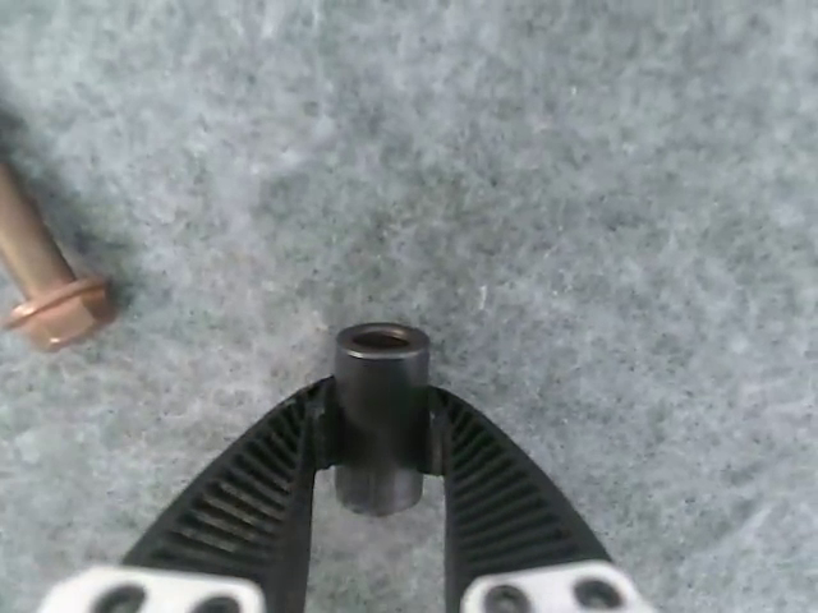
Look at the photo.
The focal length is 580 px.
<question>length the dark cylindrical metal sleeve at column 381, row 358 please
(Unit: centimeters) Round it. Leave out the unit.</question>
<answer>4</answer>
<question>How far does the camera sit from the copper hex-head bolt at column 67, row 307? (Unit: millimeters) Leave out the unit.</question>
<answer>110</answer>
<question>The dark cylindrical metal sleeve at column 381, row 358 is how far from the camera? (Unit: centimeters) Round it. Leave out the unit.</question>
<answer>10</answer>
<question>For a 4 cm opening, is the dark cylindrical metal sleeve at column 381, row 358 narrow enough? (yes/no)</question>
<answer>yes</answer>
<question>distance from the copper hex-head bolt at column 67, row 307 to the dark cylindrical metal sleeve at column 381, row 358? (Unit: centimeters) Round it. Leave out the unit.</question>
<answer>6</answer>
